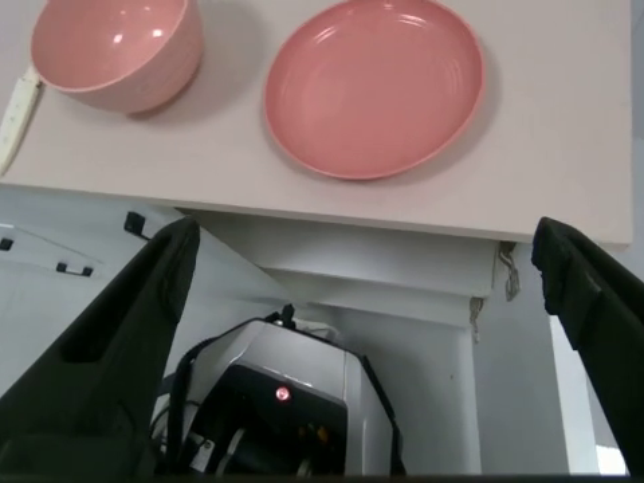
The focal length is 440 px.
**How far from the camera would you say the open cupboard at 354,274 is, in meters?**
0.684

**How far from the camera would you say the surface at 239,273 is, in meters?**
0.805

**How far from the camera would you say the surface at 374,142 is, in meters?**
0.345

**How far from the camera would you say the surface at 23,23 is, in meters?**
0.508

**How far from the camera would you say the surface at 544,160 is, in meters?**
0.303

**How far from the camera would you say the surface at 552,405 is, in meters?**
0.295

